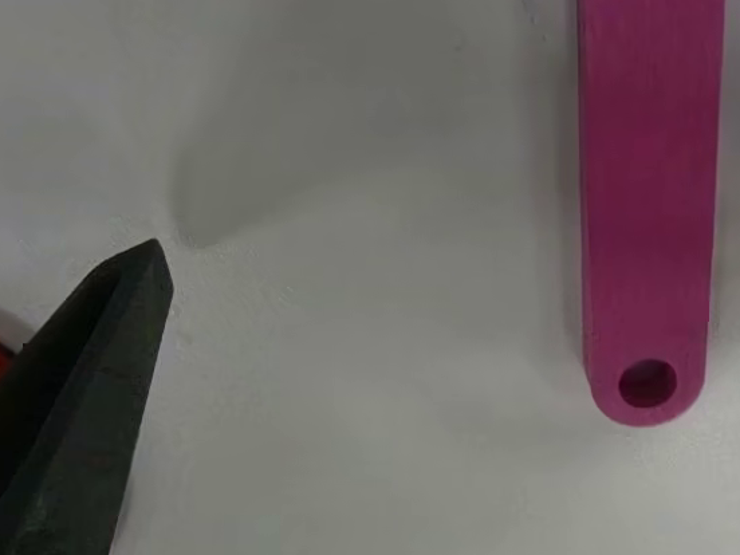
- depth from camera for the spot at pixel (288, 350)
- 0.142 m.
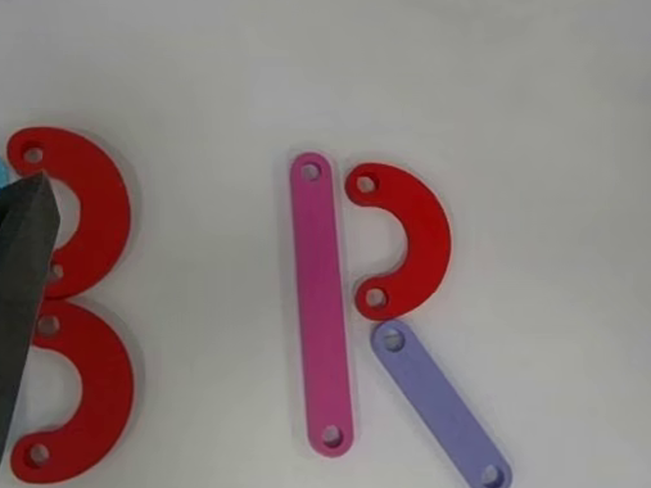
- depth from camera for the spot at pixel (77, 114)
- 0.355 m.
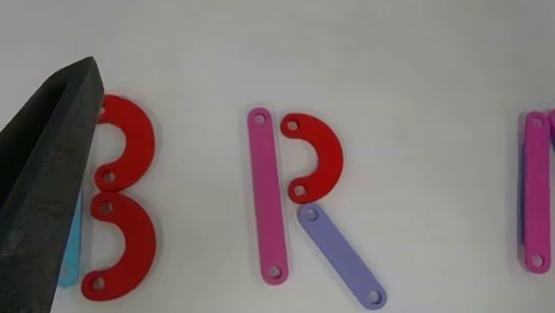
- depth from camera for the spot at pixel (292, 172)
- 0.440 m.
